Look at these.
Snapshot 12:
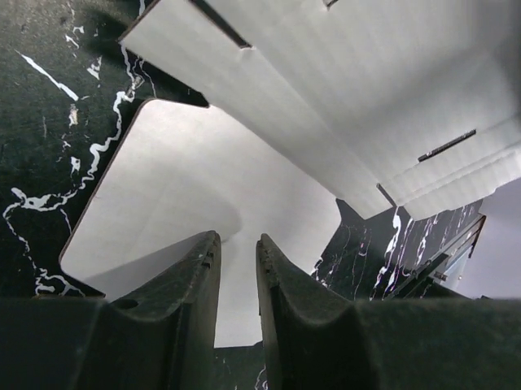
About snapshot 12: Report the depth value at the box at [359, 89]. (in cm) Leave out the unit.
13.7
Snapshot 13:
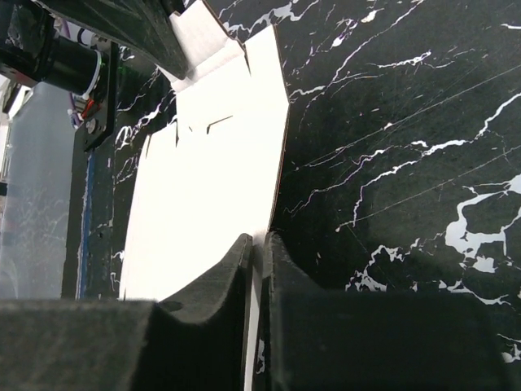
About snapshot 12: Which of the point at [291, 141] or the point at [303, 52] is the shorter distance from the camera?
point at [303, 52]
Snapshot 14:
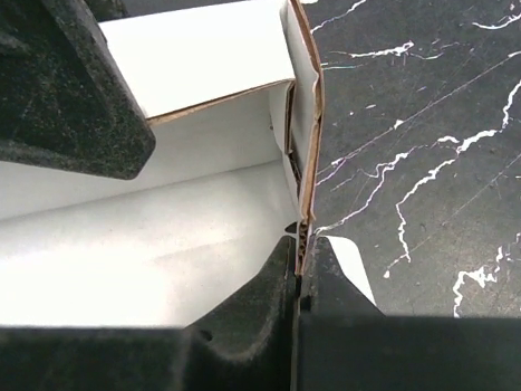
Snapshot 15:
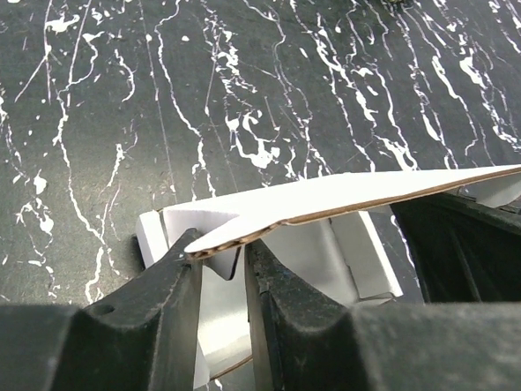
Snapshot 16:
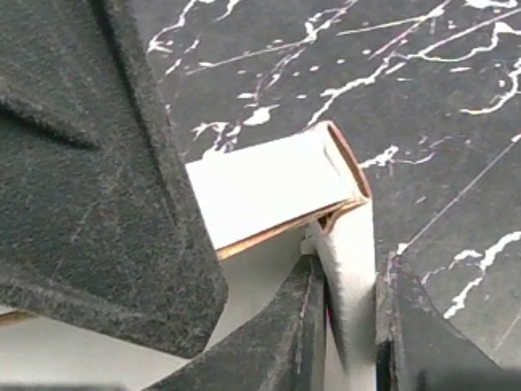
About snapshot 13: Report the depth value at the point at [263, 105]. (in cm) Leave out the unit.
16.9
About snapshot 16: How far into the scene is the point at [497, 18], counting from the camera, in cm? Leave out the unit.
26.8
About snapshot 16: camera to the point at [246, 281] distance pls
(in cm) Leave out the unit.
14.4
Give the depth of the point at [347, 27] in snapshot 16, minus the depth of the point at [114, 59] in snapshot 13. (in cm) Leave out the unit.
-19.8
